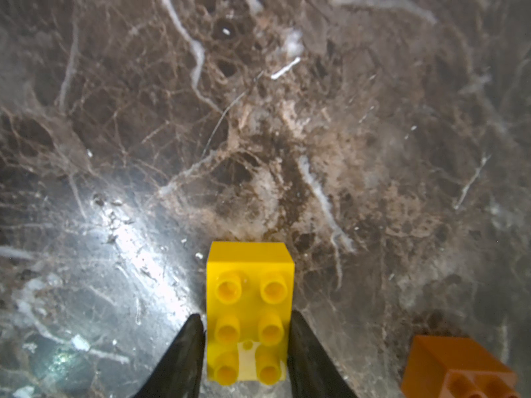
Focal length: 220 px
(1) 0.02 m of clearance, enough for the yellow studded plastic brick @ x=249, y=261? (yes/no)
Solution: no
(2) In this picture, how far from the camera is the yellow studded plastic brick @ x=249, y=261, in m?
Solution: Somewhere near 0.081 m.
